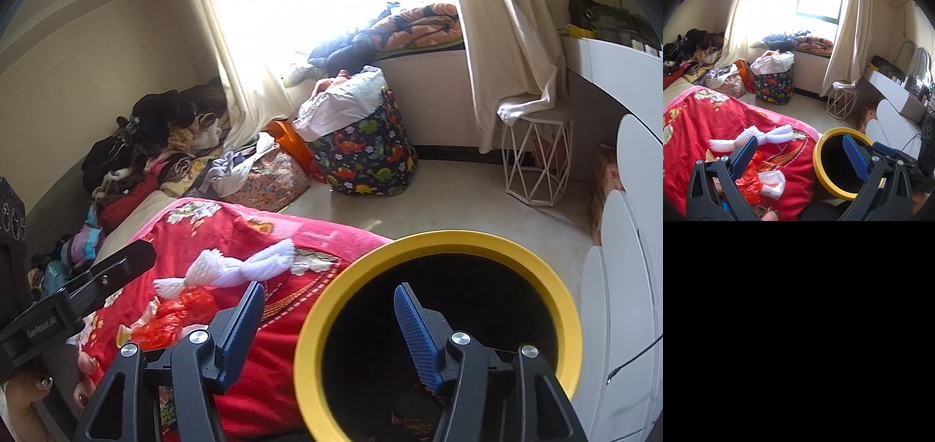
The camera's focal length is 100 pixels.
The dinosaur-print basket at pixel [773, 86] or the red blanket at pixel [714, 122]: which one is nearer the camera?

The red blanket.

Depth to the white plastic bag at pixel [774, 184], please. Report lengths in mm.

Around 157 millimetres.

The spot at pixel [858, 91] is how far from the camera (mm)?

Around 1065 millimetres.

Checking: how far is the spot at pixel [772, 103] from my camera right now (mm)?

Around 1311 millimetres.

between the spot at pixel [734, 96] and the spot at pixel [769, 71] which is further from camera

The spot at pixel [734, 96].

Need depth of the spot at pixel [828, 79] from the camera. Report lengths in mm.

Around 1199 millimetres.

